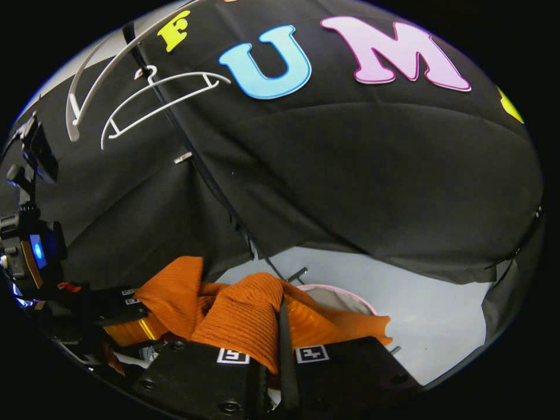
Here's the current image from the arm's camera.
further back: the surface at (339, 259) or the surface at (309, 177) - the surface at (339, 259)
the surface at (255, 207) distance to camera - 1074 millimetres
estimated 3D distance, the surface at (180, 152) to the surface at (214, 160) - 191 millimetres
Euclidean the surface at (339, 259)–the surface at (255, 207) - 644 millimetres
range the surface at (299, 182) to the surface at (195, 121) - 595 millimetres
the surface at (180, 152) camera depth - 808 millimetres
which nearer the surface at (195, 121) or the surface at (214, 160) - the surface at (195, 121)
